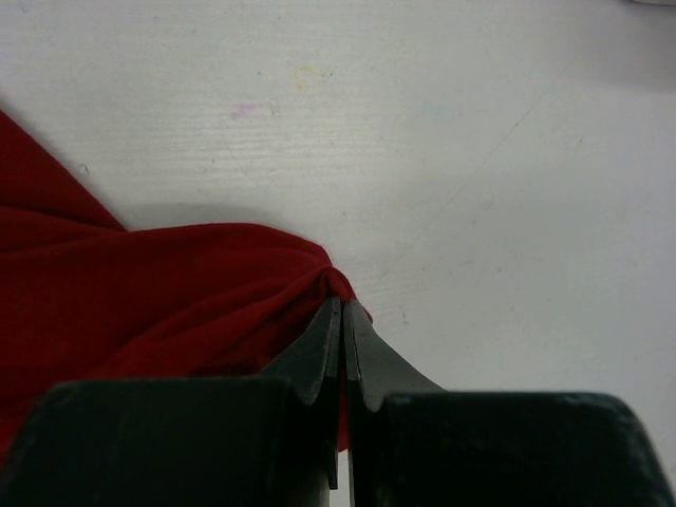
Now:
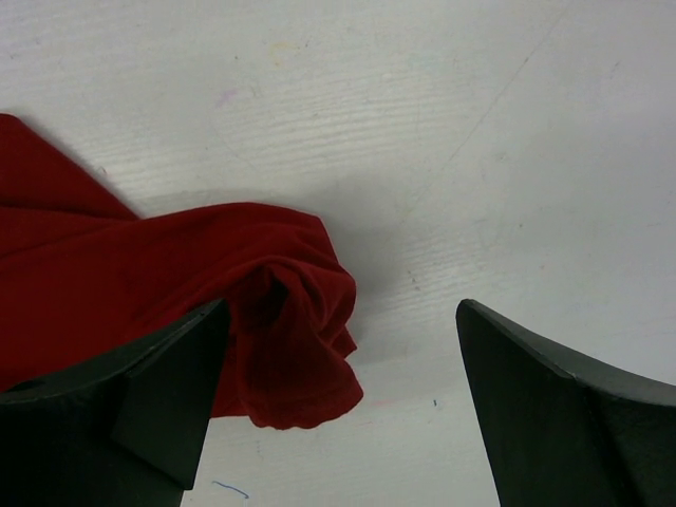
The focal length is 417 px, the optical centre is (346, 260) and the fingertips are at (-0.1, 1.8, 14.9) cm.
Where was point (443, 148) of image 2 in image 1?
[442, 192]
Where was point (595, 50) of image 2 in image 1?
[567, 125]
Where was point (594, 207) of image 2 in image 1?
[556, 259]
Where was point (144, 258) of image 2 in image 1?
[135, 275]
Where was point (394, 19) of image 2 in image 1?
[413, 67]
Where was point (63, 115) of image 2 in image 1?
[43, 98]
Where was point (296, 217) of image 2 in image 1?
[305, 244]
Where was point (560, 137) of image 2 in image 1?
[535, 195]
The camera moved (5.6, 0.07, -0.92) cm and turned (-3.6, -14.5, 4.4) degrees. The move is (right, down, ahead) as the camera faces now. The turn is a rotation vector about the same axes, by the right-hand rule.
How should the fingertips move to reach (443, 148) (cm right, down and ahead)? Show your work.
In image 1: (442, 192)
Lens distortion: small
Corrected for the turn = (442, 192) rotated by (3.6, 14.5, -4.4) degrees = (557, 144)
Parallax in x = 557 - 443 = 114 px
Pixels from centre = 557 - 346 = 211 px
Depth = (focal length × move right - pixels from centre × move ahead) / parallax = (417 × 5.6 - 211 × (-0.92)) / 114 = (2335.2 - (-194.12)) / 114 = 2529.32 / 114 = 22.2 cm
Right of the camera = (x - centre x) × depth / focal length = (443 - 346) × 22.2 / 417 = 5.2 cm
Down from the camera = (y - centre y) × depth / focal length = (148 - 260) × 22.2 / 417 = -6.0 cm
Offset = (right, down, depth) - fingertips = (5.2, -6.0, 22.2) - (-0.1, 1.8, 14.9) = (5.3, -7.8, 7.3) cm
Between the fingers? no
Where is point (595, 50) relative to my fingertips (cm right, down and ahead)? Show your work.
In image 1: (567, 125)
Lens distortion: small
Corrected for the turn = (567, 125) rotated by (3.6, 14.5, -4.4) degrees = (720, 40)
Parallax in x = 720 - 595 = 125 px
Pixels from centre = 720 - 346 = 374 px
Depth = (focal length × move right - pixels from centre × move ahead) / parallax = (417 × 5.6 - 374 × (-0.92)) / 125 = (2335.2 - (-344.08)) / 125 = 2679.28 / 125 = 21.4 cm
Right of the camera ≈ 13.0 cm
Down from the camera ≈ -11.0 cm
Offset = (right, down, depth) - fingertips = (13.0, -11.0, 21.4) - (-0.1, 1.8, 14.9) = (13.1, -12.8, 6.5) cm
Between the fingers? no
